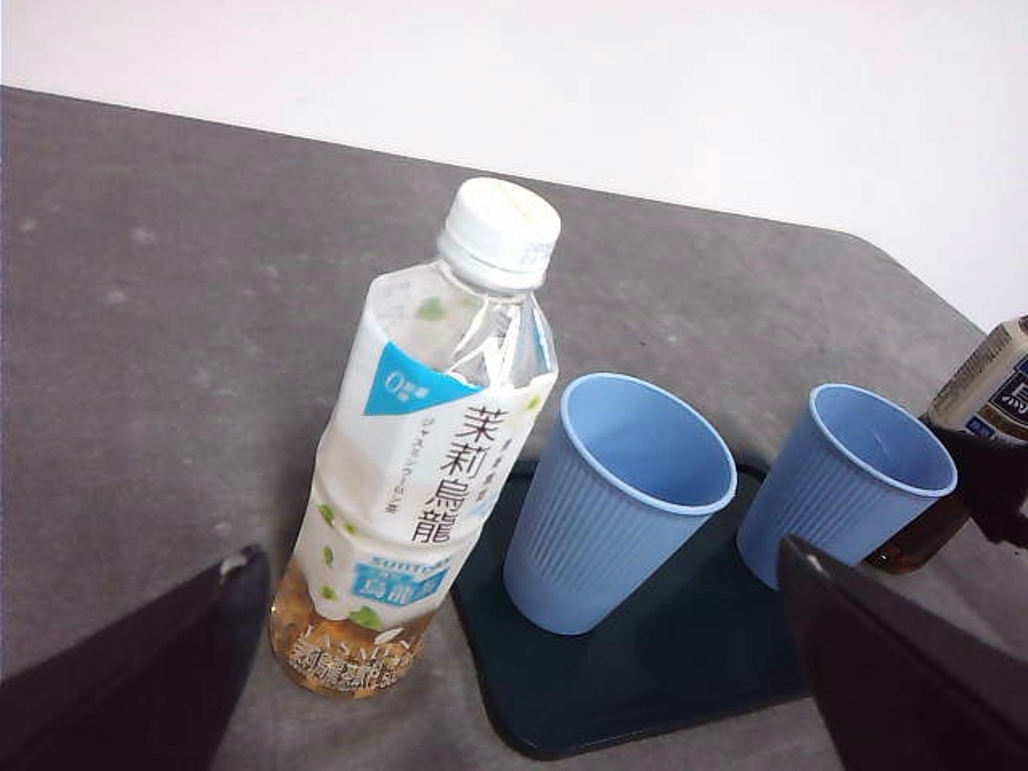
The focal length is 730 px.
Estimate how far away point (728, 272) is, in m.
0.810
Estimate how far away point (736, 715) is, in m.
0.360
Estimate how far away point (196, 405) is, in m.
0.390
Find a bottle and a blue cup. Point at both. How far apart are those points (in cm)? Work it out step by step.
Bottle: pixel (452, 368), depth: about 20.1 cm
Blue cup: pixel (633, 518), depth: about 29.1 cm
Difference across the image: about 8.5 cm
Depth difference = 29.1 - 20.1 = 9.0 cm
Total distance = sqrt(difference across the image^2 + depth difference^2) = sqrt(8.5^2 + 9.0^2) = 12.4 cm
